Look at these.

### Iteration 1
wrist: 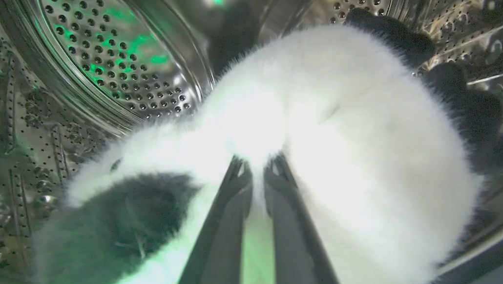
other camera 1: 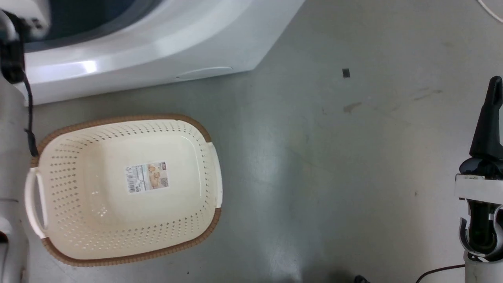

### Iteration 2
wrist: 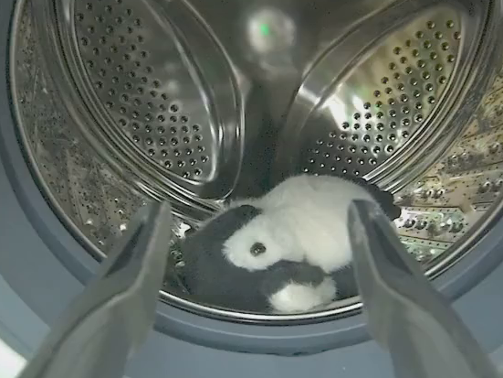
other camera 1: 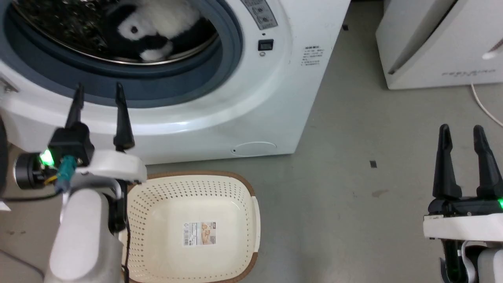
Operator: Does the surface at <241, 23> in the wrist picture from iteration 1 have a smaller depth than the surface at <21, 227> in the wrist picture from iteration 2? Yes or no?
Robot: no
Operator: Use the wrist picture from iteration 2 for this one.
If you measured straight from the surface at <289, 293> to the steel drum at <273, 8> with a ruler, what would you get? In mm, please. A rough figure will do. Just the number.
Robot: 333
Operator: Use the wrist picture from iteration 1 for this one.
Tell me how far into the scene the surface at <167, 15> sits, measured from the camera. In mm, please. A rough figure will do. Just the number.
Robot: 316
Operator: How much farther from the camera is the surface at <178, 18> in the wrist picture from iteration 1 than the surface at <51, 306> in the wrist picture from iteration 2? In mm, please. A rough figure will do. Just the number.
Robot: 74
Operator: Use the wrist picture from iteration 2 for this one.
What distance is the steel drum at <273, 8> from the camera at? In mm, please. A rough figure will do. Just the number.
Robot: 515
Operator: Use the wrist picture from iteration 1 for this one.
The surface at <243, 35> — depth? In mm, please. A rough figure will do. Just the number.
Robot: 334
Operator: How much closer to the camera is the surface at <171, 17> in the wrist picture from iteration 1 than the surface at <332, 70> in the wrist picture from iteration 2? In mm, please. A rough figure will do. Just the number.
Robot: 234
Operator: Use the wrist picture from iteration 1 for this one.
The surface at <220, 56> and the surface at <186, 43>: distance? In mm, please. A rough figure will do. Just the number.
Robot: 51
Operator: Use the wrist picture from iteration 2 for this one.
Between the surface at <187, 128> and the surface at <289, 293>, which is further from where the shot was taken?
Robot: surface at <187, 128>
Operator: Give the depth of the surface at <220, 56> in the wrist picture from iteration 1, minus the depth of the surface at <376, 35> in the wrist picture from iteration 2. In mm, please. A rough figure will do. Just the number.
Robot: -183
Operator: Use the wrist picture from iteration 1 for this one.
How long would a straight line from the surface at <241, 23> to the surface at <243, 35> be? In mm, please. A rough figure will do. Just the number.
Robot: 17
